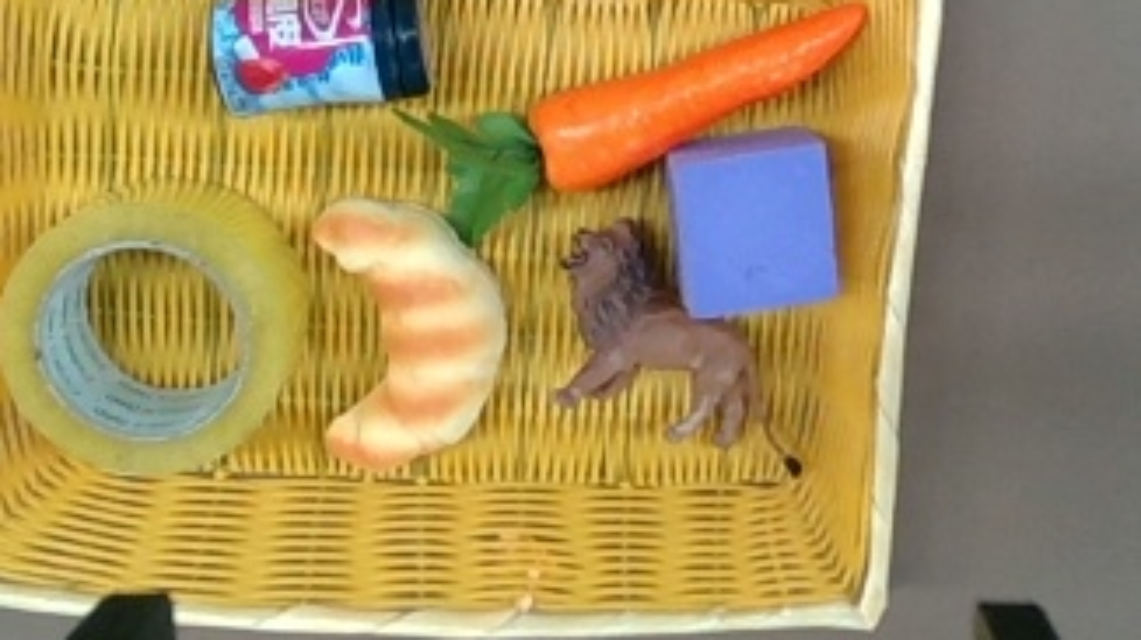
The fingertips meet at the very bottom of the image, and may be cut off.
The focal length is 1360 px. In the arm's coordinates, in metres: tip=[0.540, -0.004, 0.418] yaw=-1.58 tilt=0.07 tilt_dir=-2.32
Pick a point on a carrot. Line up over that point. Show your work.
Carrot: at (593, 134)
Spot straight below the gripper: (588, 138)
Error right in the picture: about 0.002 m
Error up in the picture: about 0.002 m
Picture right, in the arm's axes = (cos(yaw), sin(yaw)) = (cos(-1.58), sin(-1.58)) = (-0.009, -1.000)
Picture up, in the arm's axes = (-sin(yaw), cos(yaw)) = (1.000, -0.009)
Move = error right * picture right + error up * picture up = 0.002 * (-0.009, -1.000) + 0.002 * (1.000, -0.009) = (0.002, -0.002) m
Goal = tip + move = (0.540, -0.004) + (0.002, -0.002) = (0.542, -0.006) m
Length of the move = sqrt(0.002^2 + (-0.002)^2) = 0.003 m
Lined up before the move (within 0.02 m)? 0.003 < 0.02, so yes
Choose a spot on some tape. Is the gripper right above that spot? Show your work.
Tape: at (113, 417)
Spot straight below the gripper: (588, 138)
Error right in the picture: about -0.193 m
Error up in the picture: about -0.110 m
Picture right, in the arm's axes = (cos(yaw), sin(yaw)) = (cos(-1.58), sin(-1.58)) = (-0.009, -1.000)
Picture up, in the arm's axes = (-sin(yaw), cos(yaw)) = (1.000, -0.009)
Move = error right * picture right + error up * picture up = -0.193 * (-0.009, -1.000) + (-0.110) * (1.000, -0.009) = (-0.108, 0.194) m
Goal = tip + move = (0.540, -0.004) + (-0.108, 0.194) = (0.432, 0.190) m
Length of the move = sqrt((-0.108)^2 + 0.194^2) = 0.222 m
Lined up (within 0.02 m)? 0.222 >= 0.02, so no
